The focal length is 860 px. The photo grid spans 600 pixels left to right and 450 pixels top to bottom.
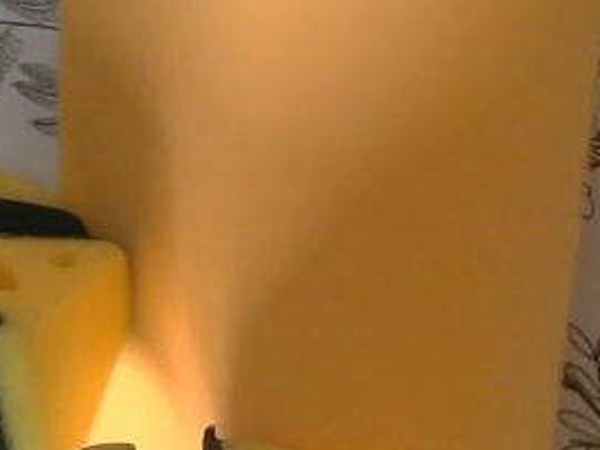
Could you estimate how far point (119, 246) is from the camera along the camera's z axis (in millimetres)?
135

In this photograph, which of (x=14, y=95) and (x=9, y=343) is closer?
(x=9, y=343)

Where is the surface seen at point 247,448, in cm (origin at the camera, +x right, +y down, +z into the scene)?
(-0.5, 2.2, 8.8)

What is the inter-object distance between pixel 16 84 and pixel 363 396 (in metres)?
0.080

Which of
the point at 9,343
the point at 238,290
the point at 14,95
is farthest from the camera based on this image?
the point at 14,95

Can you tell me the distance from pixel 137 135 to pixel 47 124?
22mm

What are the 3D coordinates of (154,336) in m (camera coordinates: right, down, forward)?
(-0.023, 0.017, 0.133)

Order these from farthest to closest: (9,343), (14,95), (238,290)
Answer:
1. (14,95)
2. (238,290)
3. (9,343)

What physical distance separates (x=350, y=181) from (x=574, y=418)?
3.6 cm

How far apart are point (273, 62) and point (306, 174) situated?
1.5cm

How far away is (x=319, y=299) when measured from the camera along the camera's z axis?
0.111m

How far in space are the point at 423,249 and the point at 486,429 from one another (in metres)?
0.022

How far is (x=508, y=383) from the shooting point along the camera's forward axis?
10.3cm

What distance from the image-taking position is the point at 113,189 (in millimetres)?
135

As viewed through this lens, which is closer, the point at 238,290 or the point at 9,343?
the point at 9,343

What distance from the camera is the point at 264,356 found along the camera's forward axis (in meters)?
0.117

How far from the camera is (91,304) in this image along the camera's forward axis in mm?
119

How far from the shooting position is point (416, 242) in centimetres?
10.3

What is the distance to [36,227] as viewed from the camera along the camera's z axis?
5.39 inches

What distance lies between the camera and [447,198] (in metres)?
0.101

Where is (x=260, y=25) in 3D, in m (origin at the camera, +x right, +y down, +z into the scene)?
(-0.005, -0.026, 0.109)
